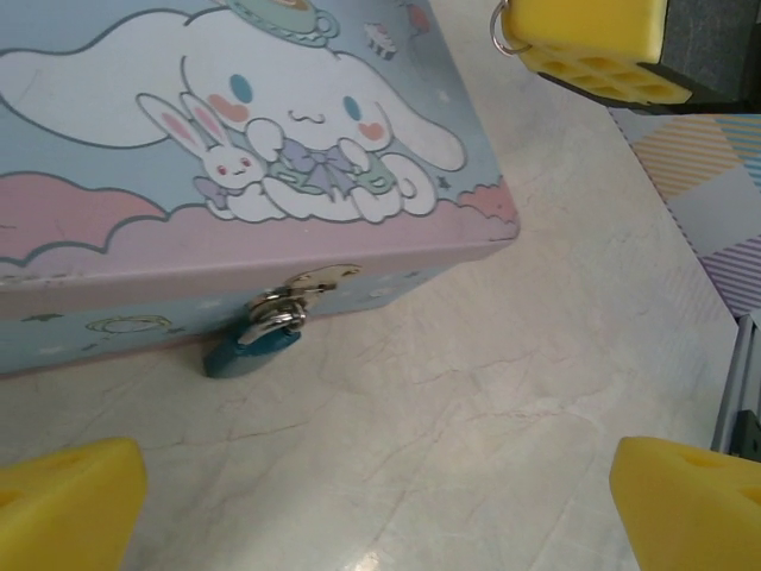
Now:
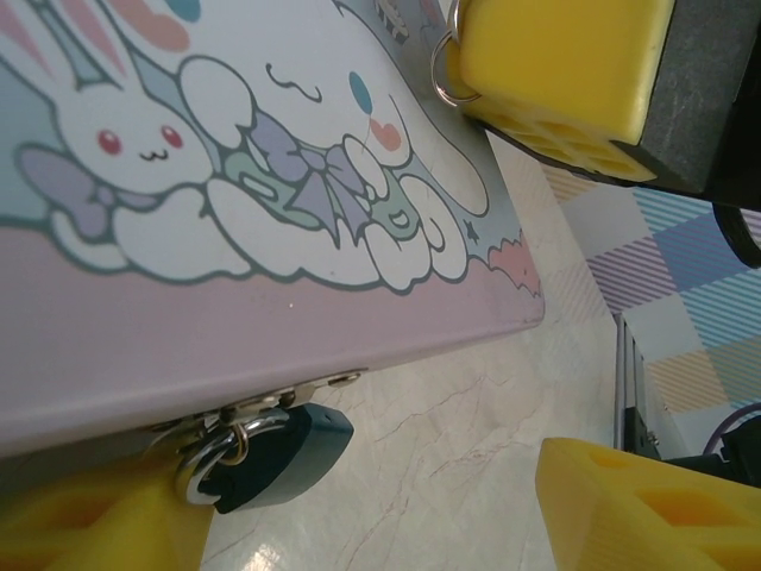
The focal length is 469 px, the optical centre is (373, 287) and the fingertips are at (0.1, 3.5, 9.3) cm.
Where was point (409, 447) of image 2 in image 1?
[447, 394]
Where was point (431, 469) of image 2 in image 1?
[467, 415]
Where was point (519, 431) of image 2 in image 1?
[574, 404]
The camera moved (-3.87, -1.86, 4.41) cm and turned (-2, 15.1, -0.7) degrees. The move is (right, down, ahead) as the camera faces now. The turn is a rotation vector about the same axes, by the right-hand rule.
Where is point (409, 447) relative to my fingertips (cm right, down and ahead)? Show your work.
In image 1: (447, 394)
Lens distortion: small
Without the rotation = (447, 394) rotated by (2, -15.1, 0.7) degrees = (321, 376)
Shift in x = 321 − 409 = -88 px
Pixels from centre = 321 − 373 = -52 px
Depth = (focal length × move right − pixels from centre × move ahead) / shift = (469 × (-3.87) − (-52) × 4.41) / (-88) = (-1815.03 − (-229.32)) / (-88) = -1585.71 / (-88) = 18.0 cm
Right of the camera = (x − centre x) × depth / focal length = (409 − 373) × 18.0 / 469 = 1.4 cm
Down from the camera = (y − centre y) × depth / focal length = (447 − 287) × 18.0 / 469 = 6.1 cm
Offset = (right, down, depth) − fingertips = (1.4, 6.1, 18.0) − (0.1, 3.5, 9.3) = (1.3, 2.6, 8.7) cm
Between the fingers? no
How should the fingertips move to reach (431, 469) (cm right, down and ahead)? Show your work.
In image 1: (467, 415)
Lens distortion: small
Without the rotation = (467, 415) rotated by (2, -15.1, 0.7) degrees = (340, 396)
Shift in x = 340 − 431 = -91 px
Pixels from centre = 340 − 373 = -33 px
Depth = (focal length × move right − pixels from centre × move ahead) / shift = (469 × (-3.87) − (-33) × 4.41) / (-91) = (-1815.03 − (-145.53)) / (-91) = -1669.5 / (-91) = 18.3 cm
Right of the camera = (x − centre x) × depth / focal length = (431 − 373) × 18.3 / 469 = 2.3 cm
Down from the camera = (y − centre y) × depth / focal length = (469 − 287) × 18.3 / 469 = 7.1 cm
Offset = (right, down, depth) − fingertips = (2.3, 7.1, 18.3) − (0.1, 3.5, 9.3) = (2.2, 3.6, 9.0) cm
Between the fingers? no
